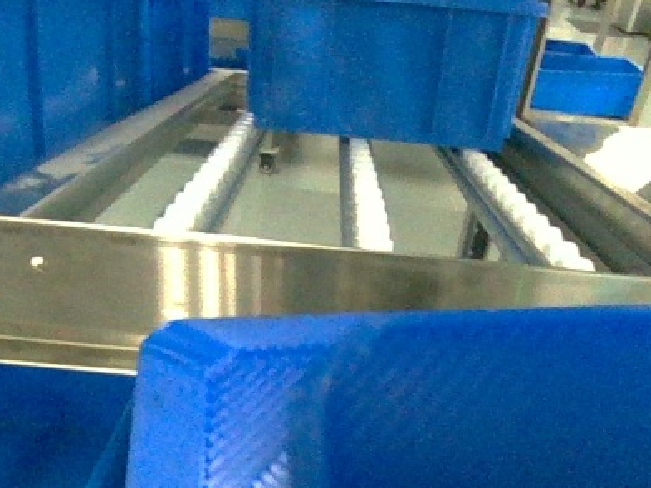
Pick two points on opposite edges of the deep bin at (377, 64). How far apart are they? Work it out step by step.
Real span ≈ 32.4 cm
Edge pixels: (251, 55), (524, 76)
Apparent span = sqrt((524 - 251)^2 + (76 - 55)^2) = 274 px
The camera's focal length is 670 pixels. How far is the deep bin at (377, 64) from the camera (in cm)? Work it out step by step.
Depth = focal length * real span / apparent span = 670 * 32.4 / 274 = 79.2 cm
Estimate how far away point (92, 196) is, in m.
0.50
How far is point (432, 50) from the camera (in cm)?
77.7
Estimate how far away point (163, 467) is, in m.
0.07
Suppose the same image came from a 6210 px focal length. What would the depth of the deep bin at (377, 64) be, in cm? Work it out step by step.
Depth = focal length * real span / apparent span = 6210 * 32.4 / 274 = 734.3 cm
